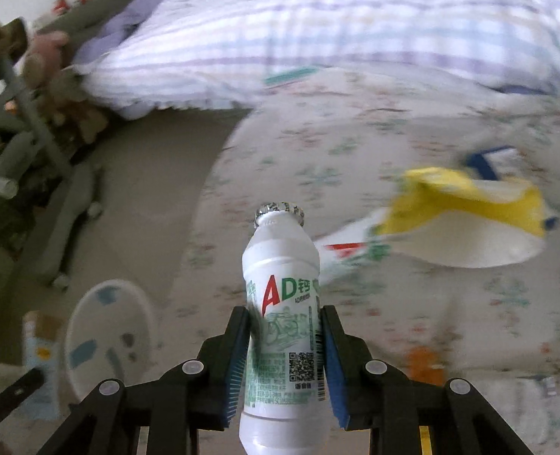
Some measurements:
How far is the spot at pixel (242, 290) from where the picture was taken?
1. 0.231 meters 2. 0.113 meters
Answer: 1. 0.231 meters
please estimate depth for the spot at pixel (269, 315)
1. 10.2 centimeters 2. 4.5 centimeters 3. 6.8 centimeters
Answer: 1. 10.2 centimeters
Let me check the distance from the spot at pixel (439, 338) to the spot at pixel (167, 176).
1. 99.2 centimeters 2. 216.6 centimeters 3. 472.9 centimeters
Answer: 1. 99.2 centimeters
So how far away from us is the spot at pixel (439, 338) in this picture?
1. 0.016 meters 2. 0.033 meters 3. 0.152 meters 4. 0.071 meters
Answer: 3. 0.152 meters
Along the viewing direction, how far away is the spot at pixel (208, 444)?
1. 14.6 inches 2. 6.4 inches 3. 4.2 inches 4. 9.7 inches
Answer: 2. 6.4 inches
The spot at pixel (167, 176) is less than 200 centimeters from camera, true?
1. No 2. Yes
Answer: 2. Yes
